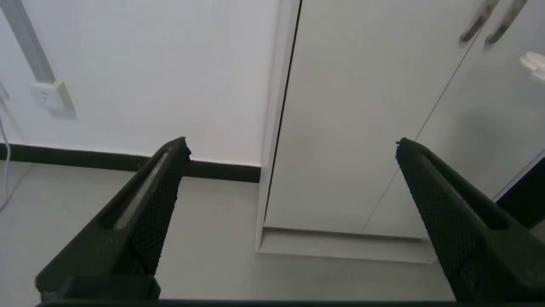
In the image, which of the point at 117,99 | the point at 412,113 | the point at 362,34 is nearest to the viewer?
the point at 362,34

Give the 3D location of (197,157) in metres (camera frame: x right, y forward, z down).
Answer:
(-0.228, 0.862, -0.001)

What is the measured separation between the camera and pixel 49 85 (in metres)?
0.69

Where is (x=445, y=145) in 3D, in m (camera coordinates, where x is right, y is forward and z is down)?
(0.317, 0.498, -0.022)

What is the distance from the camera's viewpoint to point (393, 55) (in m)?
0.39

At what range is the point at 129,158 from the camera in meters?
0.85

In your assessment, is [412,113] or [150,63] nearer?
[412,113]

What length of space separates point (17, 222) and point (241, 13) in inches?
31.24

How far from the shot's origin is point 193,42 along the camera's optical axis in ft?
2.11

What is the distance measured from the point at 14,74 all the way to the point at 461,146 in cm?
102.4

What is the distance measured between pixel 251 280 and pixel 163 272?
22.3 centimetres

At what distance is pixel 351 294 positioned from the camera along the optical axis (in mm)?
706

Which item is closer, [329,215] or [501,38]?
[501,38]

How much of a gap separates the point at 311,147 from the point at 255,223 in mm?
407

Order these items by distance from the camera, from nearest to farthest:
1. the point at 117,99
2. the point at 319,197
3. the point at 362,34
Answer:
the point at 362,34 < the point at 319,197 < the point at 117,99

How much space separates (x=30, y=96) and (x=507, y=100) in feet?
3.48

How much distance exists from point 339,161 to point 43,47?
727 millimetres

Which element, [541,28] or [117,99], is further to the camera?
[117,99]

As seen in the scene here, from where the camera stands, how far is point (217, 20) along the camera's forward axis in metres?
0.61

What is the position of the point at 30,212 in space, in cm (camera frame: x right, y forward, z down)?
(-66.2, 75.7, 15.1)

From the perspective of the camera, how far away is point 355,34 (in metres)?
0.37

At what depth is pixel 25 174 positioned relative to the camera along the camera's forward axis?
83.7 cm

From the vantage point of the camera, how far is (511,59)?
0.40 m
